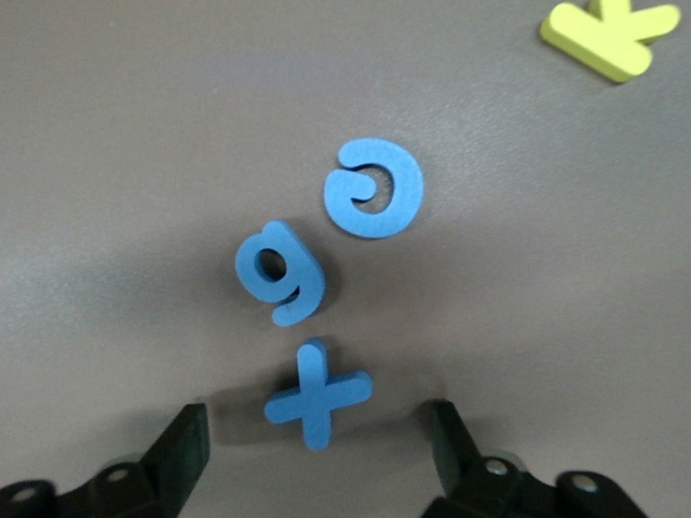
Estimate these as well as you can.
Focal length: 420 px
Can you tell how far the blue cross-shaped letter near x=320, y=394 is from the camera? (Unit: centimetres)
14.2 centimeters

